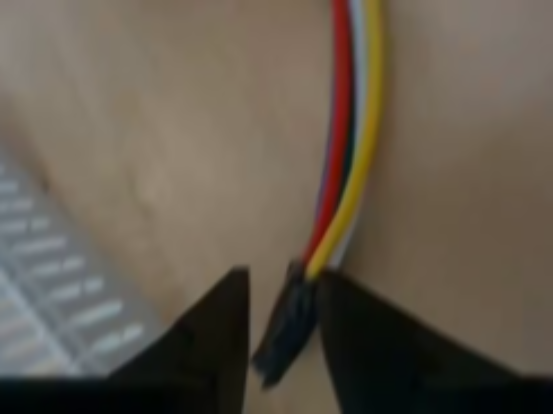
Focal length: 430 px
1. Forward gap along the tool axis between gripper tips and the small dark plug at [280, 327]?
I'd say 0.024 m.
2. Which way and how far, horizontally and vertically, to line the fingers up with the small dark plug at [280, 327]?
Shift it 0.000 m to the left and 0.029 m down.
